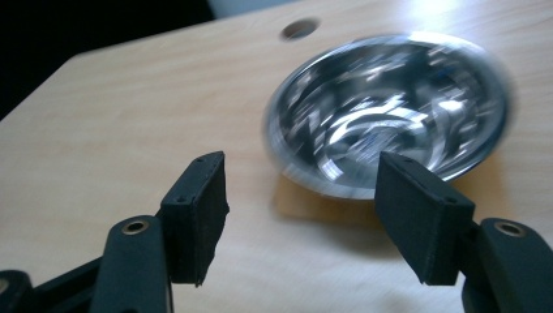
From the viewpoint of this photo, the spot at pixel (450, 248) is 0.07 m away.
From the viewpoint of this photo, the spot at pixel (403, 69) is 0.20 m away.
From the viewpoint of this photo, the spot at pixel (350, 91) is 0.21 m away.
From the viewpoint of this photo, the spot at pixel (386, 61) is 0.20 m away.
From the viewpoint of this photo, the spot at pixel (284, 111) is 0.20 m away.
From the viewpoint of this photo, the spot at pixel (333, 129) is 0.21 m away.
